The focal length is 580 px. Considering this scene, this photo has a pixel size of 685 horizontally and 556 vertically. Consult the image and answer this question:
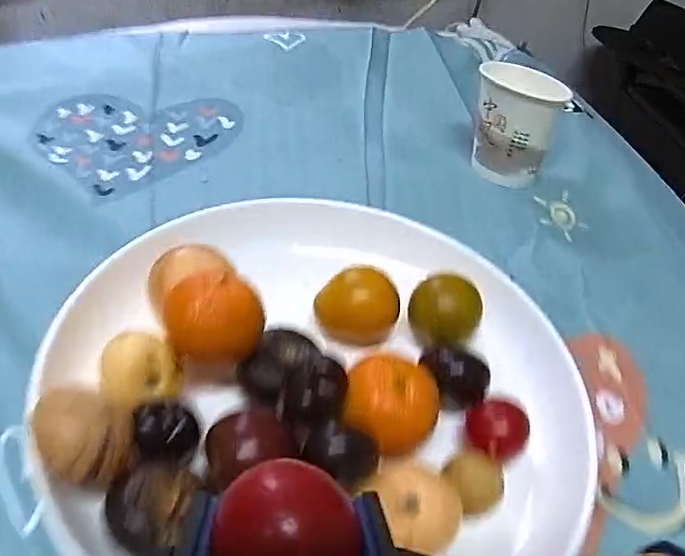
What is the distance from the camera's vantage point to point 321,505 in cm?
10.0

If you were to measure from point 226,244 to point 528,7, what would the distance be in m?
1.115

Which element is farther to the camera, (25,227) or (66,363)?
(25,227)

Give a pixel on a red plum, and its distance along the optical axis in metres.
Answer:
[286, 554], 0.094 metres

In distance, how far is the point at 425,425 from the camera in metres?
0.239

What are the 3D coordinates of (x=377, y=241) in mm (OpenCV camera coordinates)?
(21, -21, 338)

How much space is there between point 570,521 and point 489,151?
0.955 ft

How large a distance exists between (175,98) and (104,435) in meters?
0.345

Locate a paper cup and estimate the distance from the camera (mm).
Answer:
(517, 125), 405 mm

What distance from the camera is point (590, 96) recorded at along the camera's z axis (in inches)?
52.08

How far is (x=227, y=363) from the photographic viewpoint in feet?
0.800

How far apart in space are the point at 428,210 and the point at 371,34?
0.290 meters

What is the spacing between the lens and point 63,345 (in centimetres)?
23.9

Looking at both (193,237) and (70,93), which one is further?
(70,93)

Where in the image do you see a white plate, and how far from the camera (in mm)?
(548, 516), 230 mm

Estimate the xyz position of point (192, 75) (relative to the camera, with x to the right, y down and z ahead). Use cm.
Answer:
(-12.9, -18.4, 48.5)

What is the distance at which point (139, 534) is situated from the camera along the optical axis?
0.185 m

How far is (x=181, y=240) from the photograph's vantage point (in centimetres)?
30.3

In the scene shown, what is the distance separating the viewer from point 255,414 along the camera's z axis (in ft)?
0.714

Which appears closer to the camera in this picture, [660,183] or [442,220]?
[442,220]
